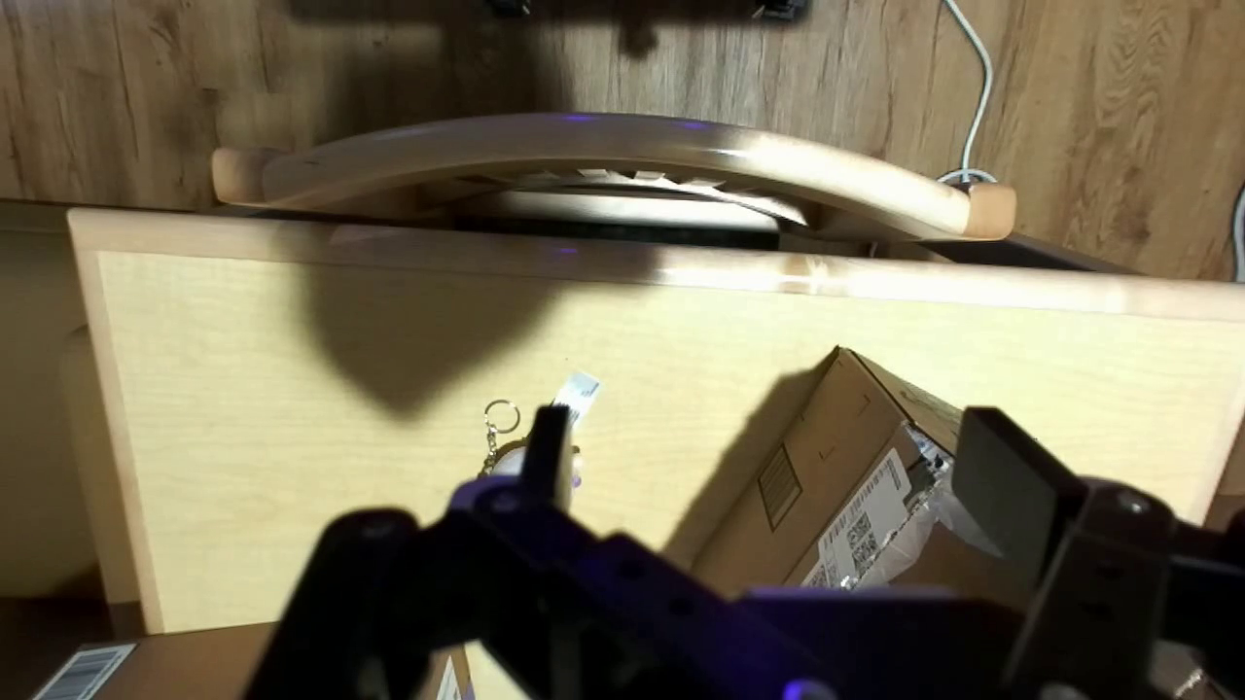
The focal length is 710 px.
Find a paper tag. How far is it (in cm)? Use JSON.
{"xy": [871, 516], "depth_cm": 38.4}
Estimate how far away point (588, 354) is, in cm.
54.7
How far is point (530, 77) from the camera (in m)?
1.241
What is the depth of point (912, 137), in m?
1.287
